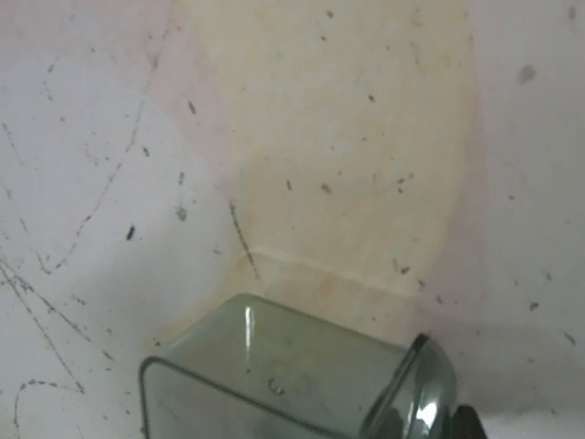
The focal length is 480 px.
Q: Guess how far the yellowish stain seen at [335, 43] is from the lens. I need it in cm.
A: I'd say 9.2 centimeters.
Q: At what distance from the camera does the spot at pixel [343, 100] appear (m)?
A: Roughly 0.095 meters from the viewpoint.
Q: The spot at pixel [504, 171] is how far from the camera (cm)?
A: Depth: 8.0 centimeters.
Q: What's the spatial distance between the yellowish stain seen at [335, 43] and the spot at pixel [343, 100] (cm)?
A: Somewhere around 1.0 centimeters.
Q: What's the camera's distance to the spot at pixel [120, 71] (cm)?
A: Roughly 12.9 centimeters from the viewpoint.
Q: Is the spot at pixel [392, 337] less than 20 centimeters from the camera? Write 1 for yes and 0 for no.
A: 1
